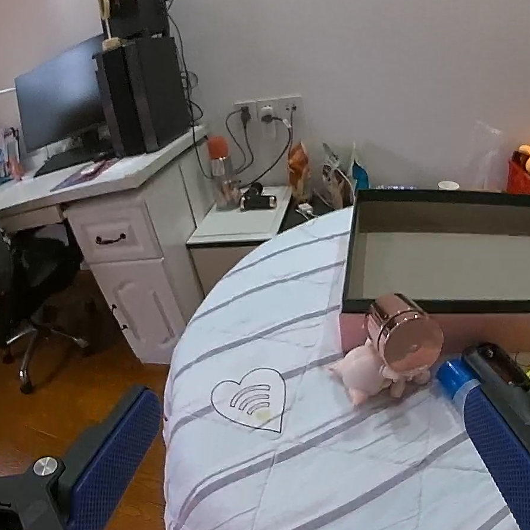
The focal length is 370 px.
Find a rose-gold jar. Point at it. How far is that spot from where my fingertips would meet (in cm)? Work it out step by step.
Where the fingertips would meet: at (309, 376), depth ~ 13.1 cm
Rose-gold jar: at (405, 336), depth ~ 23.6 cm
Ahead = object depth - fingertip depth = 23.6 - 13.1 = 10.5 cm
Right of the fingertips ~ 6.4 cm
Down from the fingertips ~ 0.2 cm
Straight-line distance = sqrt(ahead**2 + right**2 + down**2) = sqrt(10.5**2 + 6.4**2 + 0.2**2) = 12.3 cm
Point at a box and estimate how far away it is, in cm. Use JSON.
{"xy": [501, 269], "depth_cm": 39.1}
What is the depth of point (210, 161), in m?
1.16
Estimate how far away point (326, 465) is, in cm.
23.4
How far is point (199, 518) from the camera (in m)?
0.21
